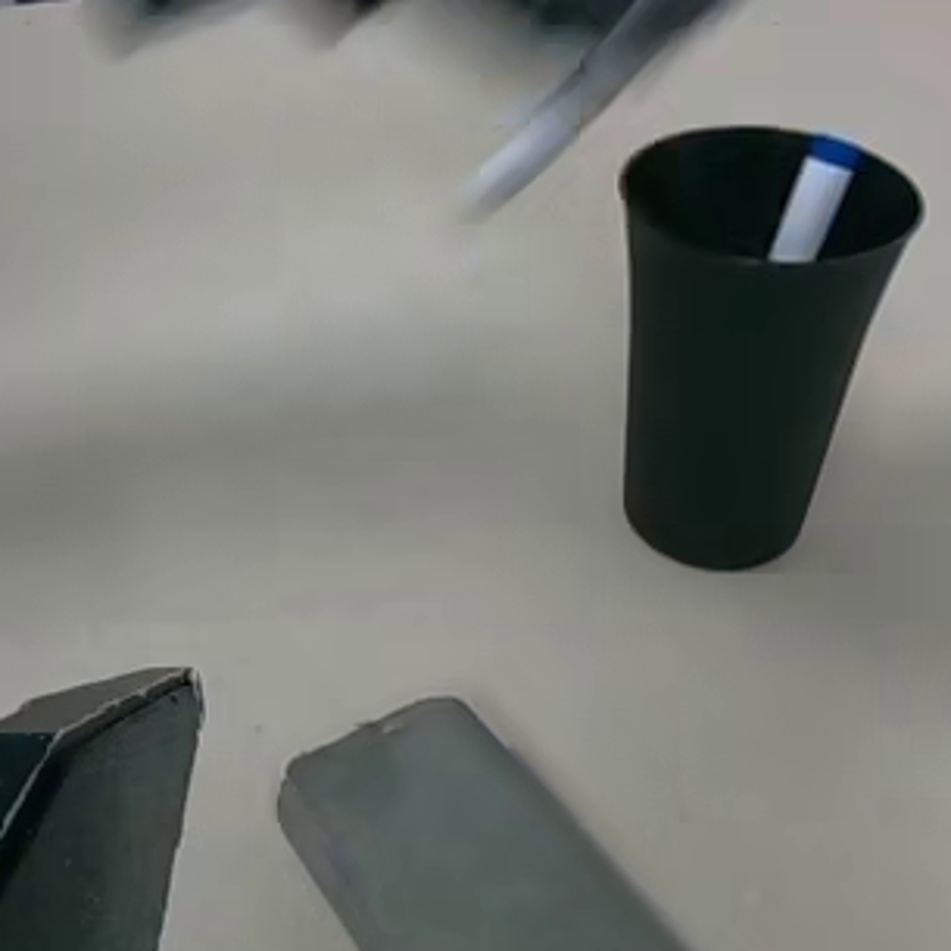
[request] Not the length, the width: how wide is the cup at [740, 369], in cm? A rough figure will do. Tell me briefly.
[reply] Measured across, the cup at [740, 369] comes to 7 centimetres.
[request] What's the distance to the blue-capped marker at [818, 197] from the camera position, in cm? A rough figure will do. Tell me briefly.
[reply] From the viewpoint of this photo, the blue-capped marker at [818, 197] is 33 centimetres away.
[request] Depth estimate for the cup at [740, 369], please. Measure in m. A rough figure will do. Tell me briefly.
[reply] In camera coordinates, the cup at [740, 369] has a depth of 0.33 metres.
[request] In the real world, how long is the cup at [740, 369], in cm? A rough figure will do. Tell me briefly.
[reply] From one end to the other, the cup at [740, 369] is roughly 12 centimetres.
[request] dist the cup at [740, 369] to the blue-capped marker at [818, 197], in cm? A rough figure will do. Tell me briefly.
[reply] The cup at [740, 369] and the blue-capped marker at [818, 197] sit about 5 centimetres from each other.
